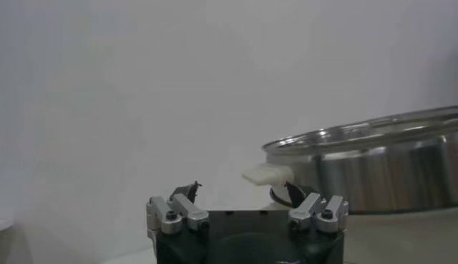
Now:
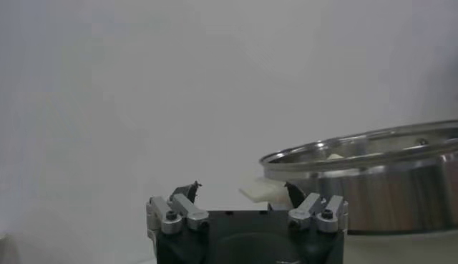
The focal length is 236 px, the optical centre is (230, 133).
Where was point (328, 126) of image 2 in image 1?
[330, 116]
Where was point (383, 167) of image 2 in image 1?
[384, 148]
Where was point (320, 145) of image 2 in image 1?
[322, 134]
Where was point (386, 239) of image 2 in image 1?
[385, 219]
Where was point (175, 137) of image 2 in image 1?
[178, 127]
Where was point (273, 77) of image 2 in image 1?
[275, 67]
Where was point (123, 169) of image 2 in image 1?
[127, 159]
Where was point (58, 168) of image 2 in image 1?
[63, 158]
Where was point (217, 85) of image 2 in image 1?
[219, 75]
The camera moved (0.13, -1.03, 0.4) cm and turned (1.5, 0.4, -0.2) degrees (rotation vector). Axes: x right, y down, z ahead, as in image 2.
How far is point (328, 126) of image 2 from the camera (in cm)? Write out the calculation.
Match in image 1: (330, 116)
Lens distortion: small
With the camera's turn undone = (330, 116) rotated by (-1.5, -0.4, 0.2) degrees = (328, 123)
Parallax in y = 123 - 126 = -3 px, too small to triangulate
Depth by eye ≈ 71.7 cm
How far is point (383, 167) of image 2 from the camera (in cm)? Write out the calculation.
Match in image 1: (384, 148)
Lens distortion: small
With the camera's turn undone = (384, 148) rotated by (-1.5, -0.4, 0.2) degrees = (382, 155)
Parallax in y = 155 - 167 = -12 px
Pixels from centre = 155 - 133 = 22 px
Depth = (focal length · move down - pixels from centre · move ahead) / parallax = (236 · (-1.03) - 22 · 0.4) / (-12) = (-243.08 - 8.8) / (-12) = -251.88 / (-12) = 21.0 cm
